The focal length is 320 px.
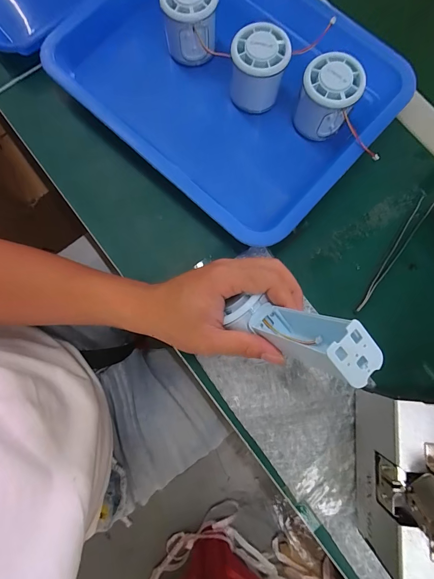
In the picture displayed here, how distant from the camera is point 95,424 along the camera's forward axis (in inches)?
12.73

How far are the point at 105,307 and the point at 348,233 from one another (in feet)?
0.83

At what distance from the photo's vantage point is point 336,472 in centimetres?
29.6

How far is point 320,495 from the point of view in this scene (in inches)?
11.51

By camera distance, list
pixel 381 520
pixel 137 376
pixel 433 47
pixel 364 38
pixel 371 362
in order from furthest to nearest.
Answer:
1. pixel 433 47
2. pixel 137 376
3. pixel 364 38
4. pixel 381 520
5. pixel 371 362

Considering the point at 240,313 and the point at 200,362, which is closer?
the point at 240,313

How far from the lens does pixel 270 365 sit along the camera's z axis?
312mm

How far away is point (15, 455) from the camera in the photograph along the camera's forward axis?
26.2 centimetres

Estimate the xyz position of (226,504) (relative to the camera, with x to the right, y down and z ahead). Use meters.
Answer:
(0.029, 0.636, 0.947)

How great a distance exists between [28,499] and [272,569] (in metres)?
0.97

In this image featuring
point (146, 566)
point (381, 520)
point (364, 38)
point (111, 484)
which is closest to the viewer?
point (381, 520)

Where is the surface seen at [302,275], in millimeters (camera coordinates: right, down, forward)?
(90, -15, 335)

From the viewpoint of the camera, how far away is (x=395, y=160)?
1.083 feet

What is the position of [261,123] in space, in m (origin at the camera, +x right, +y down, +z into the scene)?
(0.051, -0.191, 0.368)

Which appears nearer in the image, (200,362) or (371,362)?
(371,362)

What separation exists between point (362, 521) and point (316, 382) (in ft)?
0.40

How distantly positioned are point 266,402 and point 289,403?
0.02m

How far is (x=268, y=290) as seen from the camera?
0.809 ft

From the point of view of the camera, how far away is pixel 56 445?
0.949 feet

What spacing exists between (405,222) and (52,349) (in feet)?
1.36

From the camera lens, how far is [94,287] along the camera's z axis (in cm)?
28.4

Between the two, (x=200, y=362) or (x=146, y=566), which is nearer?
(x=200, y=362)

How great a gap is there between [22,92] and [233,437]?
0.95 metres
